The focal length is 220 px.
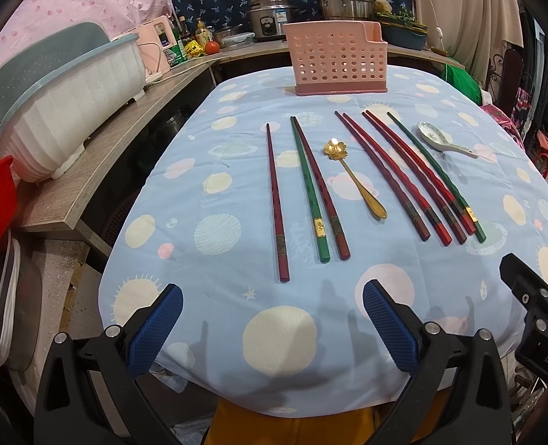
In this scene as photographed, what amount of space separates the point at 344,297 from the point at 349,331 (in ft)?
0.09

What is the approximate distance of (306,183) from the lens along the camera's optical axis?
0.725 ft

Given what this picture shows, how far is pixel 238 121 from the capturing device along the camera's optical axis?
1.093 feet

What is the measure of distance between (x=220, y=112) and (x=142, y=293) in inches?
13.61

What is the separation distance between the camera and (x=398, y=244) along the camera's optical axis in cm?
16.2

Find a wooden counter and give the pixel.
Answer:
(102, 147)

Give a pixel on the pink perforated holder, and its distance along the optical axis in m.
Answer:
(336,59), 0.299 m

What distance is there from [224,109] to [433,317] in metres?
0.45

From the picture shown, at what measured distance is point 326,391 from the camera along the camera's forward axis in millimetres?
110

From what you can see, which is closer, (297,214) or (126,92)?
(297,214)

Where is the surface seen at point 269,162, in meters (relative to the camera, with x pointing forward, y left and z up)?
(0.252, 0.005, 0.070)

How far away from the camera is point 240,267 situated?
17.8 centimetres

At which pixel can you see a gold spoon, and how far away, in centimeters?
[356,179], 21.4 centimeters

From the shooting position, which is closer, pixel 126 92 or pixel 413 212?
pixel 413 212

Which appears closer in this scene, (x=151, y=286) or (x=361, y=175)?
(x=151, y=286)

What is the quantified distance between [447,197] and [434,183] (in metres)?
0.02

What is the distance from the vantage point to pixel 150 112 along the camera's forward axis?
319 mm

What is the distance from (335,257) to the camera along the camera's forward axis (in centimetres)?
16.8

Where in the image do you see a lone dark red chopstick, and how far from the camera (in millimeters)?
(277,201), 212 millimeters

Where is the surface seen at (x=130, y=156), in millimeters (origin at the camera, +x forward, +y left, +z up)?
(636, 510, 233)

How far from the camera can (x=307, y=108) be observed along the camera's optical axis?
327mm

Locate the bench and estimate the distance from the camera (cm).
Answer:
[184,186], 25.6 cm
